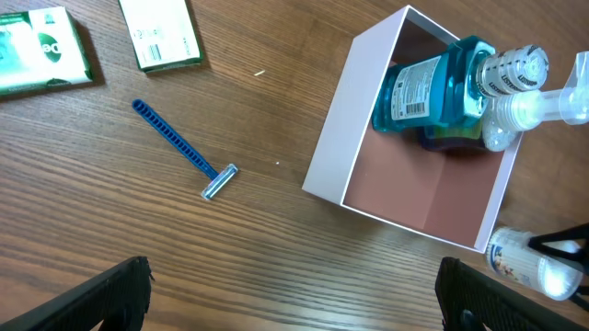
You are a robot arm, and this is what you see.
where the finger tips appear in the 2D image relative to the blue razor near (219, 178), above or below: below
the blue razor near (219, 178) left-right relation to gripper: left
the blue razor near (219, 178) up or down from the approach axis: down
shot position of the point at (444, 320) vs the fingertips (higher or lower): lower
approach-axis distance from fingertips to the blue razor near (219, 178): 0.193 m
